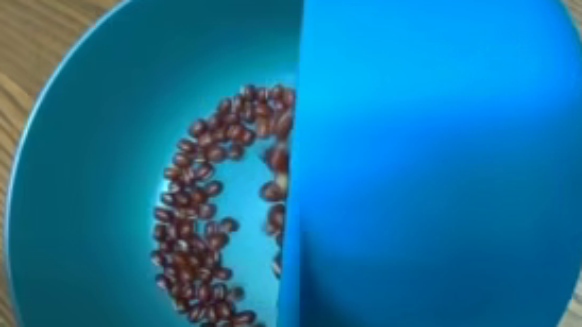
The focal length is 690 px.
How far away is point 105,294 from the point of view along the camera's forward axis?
0.262 metres

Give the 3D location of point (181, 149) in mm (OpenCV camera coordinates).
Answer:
(-45, -6, 286)

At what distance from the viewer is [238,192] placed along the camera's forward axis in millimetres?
282

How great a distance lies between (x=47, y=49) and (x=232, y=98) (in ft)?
0.461

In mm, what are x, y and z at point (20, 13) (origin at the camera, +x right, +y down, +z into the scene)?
(-149, -83, 377)

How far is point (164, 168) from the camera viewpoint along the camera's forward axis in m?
0.286

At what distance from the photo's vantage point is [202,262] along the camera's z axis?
0.915 ft

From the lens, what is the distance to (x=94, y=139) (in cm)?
26.2

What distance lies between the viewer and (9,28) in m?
0.377

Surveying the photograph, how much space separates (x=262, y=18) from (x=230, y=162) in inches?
2.48

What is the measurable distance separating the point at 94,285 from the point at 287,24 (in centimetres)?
12.1

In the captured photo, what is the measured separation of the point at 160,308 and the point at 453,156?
19.8 centimetres

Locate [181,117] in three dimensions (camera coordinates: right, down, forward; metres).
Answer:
(-0.045, -0.019, 0.283)

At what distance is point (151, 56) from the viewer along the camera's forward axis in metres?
0.258

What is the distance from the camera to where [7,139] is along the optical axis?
14.38 inches

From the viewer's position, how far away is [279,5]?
24.4cm

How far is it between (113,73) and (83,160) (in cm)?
3.5
